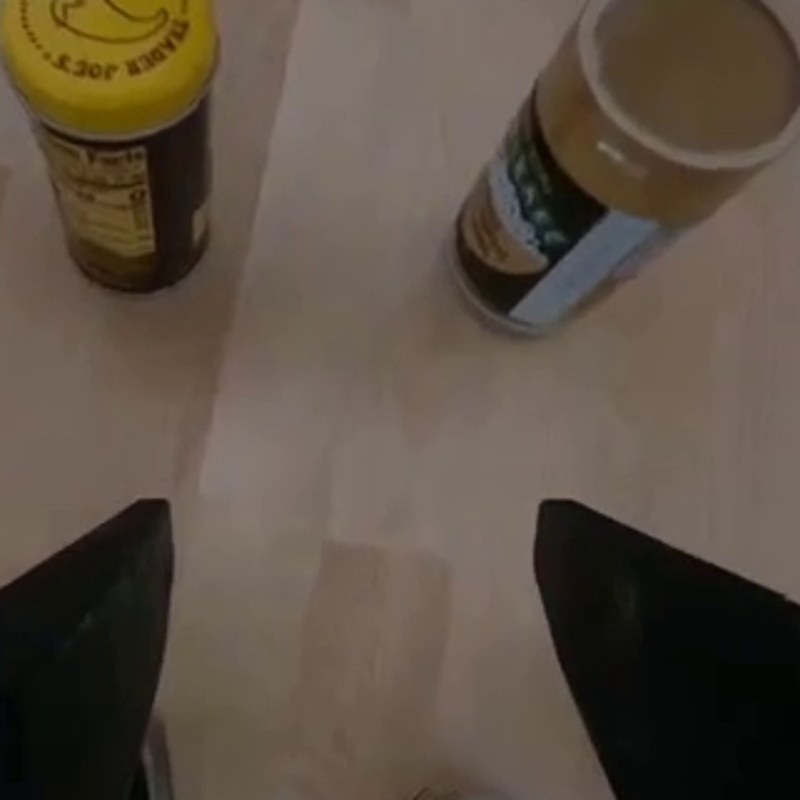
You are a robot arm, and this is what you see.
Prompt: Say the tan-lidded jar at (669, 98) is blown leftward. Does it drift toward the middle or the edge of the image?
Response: The middle.

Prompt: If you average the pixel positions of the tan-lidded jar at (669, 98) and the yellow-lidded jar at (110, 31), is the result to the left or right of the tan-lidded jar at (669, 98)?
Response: Left.

